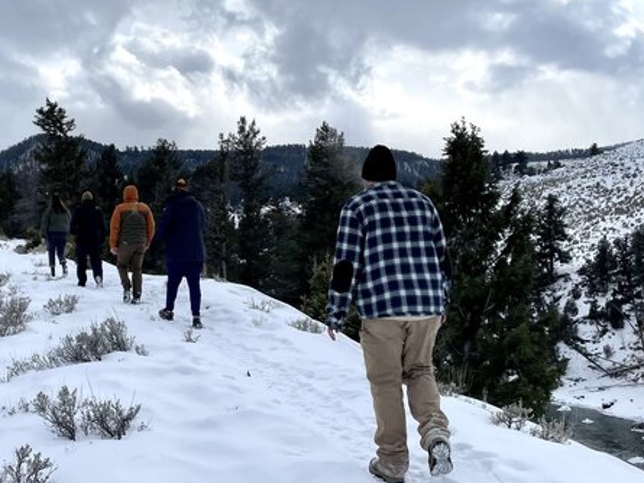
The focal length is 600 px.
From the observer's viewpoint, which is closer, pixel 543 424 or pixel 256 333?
pixel 543 424

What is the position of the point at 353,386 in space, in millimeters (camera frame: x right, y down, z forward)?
(290, 1455, 6362)

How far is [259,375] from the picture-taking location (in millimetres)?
6576

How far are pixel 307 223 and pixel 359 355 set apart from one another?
2933 centimetres

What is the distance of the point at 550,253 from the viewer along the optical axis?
50804mm

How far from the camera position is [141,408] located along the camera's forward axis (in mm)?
4819

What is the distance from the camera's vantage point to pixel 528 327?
19369 mm

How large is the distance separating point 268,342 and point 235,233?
3498cm

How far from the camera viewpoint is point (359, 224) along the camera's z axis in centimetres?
423

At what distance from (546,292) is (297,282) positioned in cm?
2627

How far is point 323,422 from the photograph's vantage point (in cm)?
521

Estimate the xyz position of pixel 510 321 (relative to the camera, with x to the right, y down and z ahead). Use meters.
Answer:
(5.53, 2.34, 19.38)

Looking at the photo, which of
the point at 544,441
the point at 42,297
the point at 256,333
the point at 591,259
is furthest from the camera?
the point at 591,259

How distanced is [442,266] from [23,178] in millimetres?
60142

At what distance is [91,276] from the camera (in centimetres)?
1478

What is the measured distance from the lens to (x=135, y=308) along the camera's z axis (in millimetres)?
9851

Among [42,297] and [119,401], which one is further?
[42,297]

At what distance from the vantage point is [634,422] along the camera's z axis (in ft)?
109

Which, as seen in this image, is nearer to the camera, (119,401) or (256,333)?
(119,401)

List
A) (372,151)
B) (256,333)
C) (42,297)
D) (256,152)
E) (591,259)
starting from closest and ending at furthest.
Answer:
(372,151) < (256,333) < (42,297) < (256,152) < (591,259)

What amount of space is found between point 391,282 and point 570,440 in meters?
3.32

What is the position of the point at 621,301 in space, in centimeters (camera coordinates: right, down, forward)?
(2172, 422, 4855)

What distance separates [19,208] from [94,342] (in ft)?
187
